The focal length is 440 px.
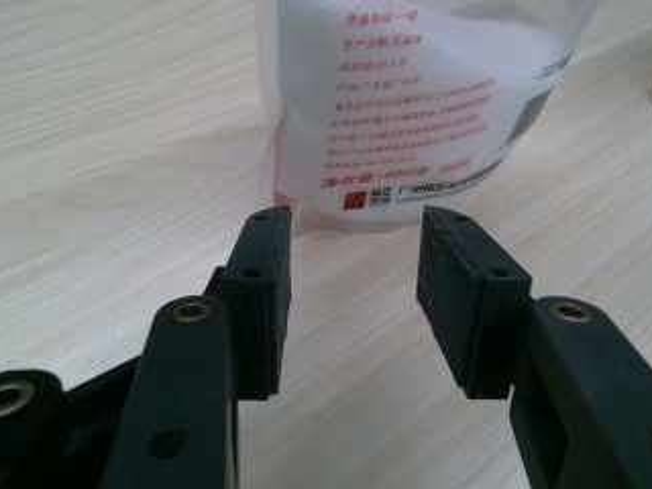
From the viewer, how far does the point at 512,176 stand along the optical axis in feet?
0.69

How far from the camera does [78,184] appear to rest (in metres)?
0.18

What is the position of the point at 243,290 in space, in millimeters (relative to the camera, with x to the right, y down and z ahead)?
(-15, 8, 79)

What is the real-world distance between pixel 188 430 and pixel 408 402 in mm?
105

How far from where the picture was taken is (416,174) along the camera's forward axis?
0.501ft

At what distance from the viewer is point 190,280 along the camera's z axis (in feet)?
0.52

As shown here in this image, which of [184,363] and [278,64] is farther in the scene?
[278,64]

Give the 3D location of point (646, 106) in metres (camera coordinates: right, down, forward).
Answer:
(0.188, -0.081, 0.256)

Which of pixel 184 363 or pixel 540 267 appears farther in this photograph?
pixel 540 267

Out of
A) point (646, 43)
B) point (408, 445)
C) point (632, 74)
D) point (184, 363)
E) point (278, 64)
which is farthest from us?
point (646, 43)

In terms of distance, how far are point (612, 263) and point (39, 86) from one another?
0.894 ft

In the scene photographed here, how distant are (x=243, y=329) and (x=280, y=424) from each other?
0.07 metres

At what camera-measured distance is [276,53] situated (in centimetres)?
11.2

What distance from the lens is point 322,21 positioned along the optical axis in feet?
0.34

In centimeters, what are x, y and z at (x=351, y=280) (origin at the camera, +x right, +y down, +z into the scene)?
(1.0, 1.3, 16.7)

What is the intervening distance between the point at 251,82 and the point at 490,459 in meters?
0.20

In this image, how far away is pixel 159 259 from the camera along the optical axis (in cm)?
16.3

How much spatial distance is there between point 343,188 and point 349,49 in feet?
0.17

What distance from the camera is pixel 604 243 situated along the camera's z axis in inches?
7.54

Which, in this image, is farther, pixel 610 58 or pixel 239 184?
pixel 610 58

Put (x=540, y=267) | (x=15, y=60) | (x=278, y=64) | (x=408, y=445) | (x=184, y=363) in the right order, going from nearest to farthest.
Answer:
(x=184, y=363) → (x=278, y=64) → (x=408, y=445) → (x=540, y=267) → (x=15, y=60)

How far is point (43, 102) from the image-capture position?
203 mm

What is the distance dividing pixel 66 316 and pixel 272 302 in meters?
0.10
